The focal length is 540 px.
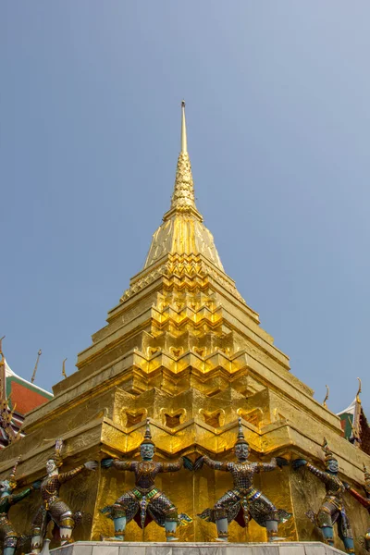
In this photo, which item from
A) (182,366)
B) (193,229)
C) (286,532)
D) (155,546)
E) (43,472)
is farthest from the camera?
(193,229)

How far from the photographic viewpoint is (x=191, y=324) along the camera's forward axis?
44.4 ft

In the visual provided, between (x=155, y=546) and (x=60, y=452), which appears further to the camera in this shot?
(x=60, y=452)

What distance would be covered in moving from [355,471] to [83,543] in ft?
18.6

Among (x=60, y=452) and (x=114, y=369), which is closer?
(x=60, y=452)

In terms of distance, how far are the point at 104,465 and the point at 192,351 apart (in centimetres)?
366

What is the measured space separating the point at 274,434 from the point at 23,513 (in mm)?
4826

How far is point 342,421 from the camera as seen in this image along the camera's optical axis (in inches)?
765

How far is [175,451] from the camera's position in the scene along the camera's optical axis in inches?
359

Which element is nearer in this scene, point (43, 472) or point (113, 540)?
point (113, 540)

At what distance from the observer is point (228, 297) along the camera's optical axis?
16750mm

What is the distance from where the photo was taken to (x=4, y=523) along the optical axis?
29.1 feet

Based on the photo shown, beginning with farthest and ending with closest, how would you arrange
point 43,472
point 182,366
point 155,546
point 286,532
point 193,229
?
point 193,229, point 182,366, point 43,472, point 286,532, point 155,546

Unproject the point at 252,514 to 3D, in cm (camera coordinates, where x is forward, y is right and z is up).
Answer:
(770, 95, -336)

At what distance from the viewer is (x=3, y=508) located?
9.05m

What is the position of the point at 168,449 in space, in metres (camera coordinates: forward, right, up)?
(9.22, -0.27, -2.91)

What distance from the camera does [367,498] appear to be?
9.77 metres

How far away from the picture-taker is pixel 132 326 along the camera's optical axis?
46.6 ft

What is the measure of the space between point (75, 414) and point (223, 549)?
5.70 metres

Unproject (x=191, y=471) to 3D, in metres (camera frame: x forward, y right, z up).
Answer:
(8.83, 0.10, -3.15)

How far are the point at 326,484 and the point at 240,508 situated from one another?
5.61ft

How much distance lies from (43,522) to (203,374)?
14.5ft

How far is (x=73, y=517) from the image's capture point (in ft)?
26.9
